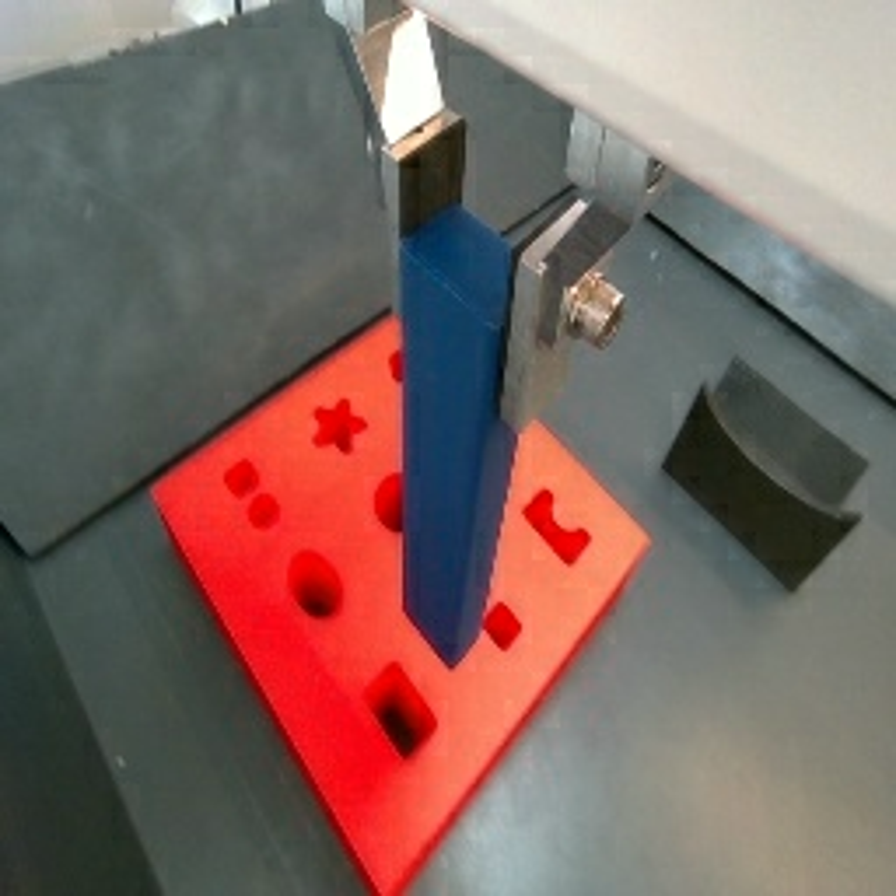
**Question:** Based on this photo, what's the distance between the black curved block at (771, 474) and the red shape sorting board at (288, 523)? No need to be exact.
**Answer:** ~393 mm

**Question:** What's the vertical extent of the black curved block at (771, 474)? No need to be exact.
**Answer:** ~63 mm

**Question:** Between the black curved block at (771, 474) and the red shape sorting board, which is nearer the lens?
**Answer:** The red shape sorting board

